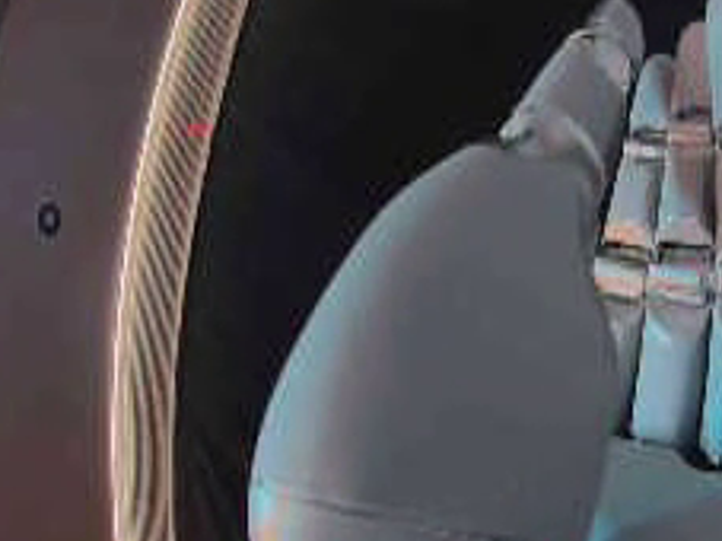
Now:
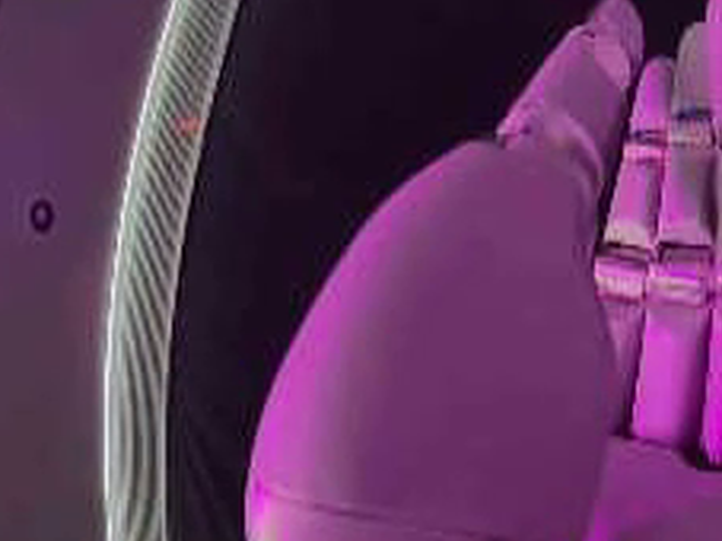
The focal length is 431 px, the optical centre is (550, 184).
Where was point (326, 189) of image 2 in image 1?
[333, 195]
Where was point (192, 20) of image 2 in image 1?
[199, 24]
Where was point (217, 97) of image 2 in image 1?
[224, 102]
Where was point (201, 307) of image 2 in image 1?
[208, 311]
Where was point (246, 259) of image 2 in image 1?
[253, 264]
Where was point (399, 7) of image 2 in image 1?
[407, 13]
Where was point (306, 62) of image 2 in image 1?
[314, 67]
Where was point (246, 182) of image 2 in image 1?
[253, 188]
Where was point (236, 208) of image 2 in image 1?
[244, 213]
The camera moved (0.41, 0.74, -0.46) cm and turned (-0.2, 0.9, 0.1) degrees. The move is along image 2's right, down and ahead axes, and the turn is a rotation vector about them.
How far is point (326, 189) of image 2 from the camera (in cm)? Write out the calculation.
Match in image 1: (333, 195)
Lens distortion: too large to triangulate
Depth by eye ≈ 76.3 cm
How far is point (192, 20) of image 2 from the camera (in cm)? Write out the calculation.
Match in image 1: (199, 24)
Lens distortion: too large to triangulate
Depth by eye ≈ 96.6 cm
